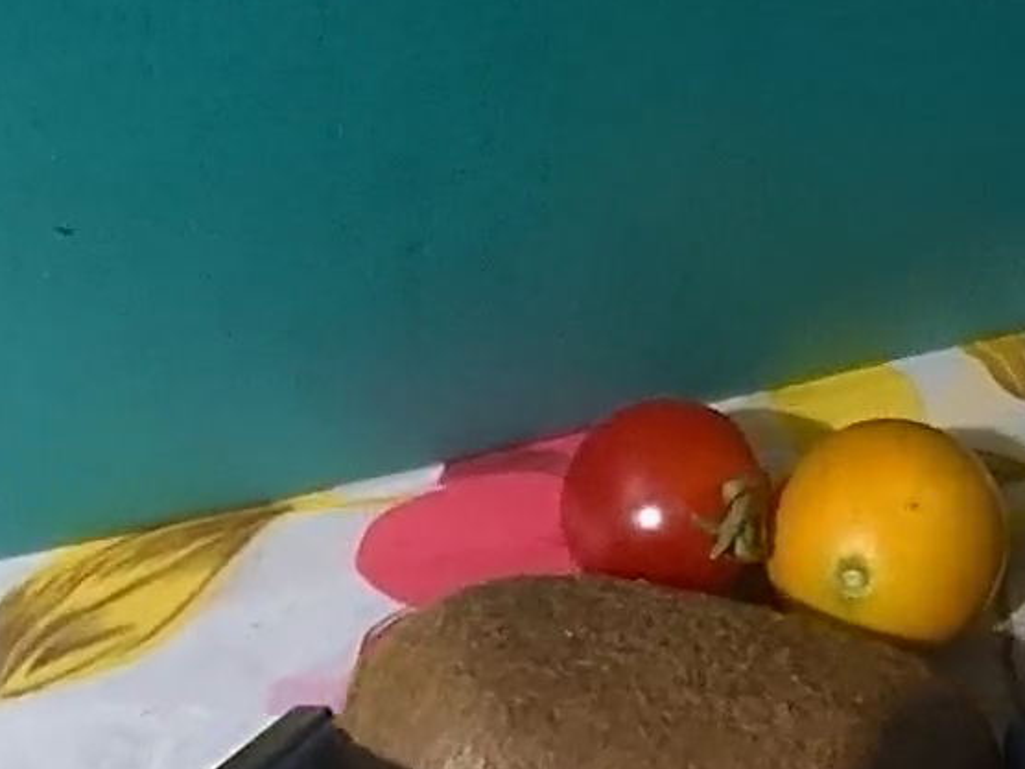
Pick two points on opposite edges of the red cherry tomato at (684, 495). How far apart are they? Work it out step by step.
Physical size ≈ 2.6 cm
Opposite edges: (564, 478), (772, 509)
Size in pixels = √((772 - 564)² + (509 - 478)²) = 210 px
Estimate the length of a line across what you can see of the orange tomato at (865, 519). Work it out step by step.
Physical size ≈ 3.0 cm
Opposite edges: (781, 492), (1007, 565)
Size in pixels = √((1007 - 781)² + (565 - 492)²) = 237 px
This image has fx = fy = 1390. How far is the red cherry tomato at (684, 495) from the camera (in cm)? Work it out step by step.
Distance from the camera = focal length × physical size / size in pixels = 1390 × 2.6 / 210 = 17.2 cm
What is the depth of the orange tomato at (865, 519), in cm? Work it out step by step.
Distance from the camera = focal length × physical size / size in pixels = 1390 × 3.0 / 237 = 17.6 cm
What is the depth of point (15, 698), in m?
0.160
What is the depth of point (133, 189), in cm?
12.6
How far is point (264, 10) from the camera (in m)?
0.115
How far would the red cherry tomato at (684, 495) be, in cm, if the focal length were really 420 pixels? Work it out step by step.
Distance from the camera = focal length × physical size / size in pixels = 420 × 2.6 / 210 = 5.2 cm
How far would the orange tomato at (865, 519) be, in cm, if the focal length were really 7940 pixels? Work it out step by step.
Distance from the camera = focal length × physical size / size in pixels = 7940 × 3.0 / 237 = 100.5 cm
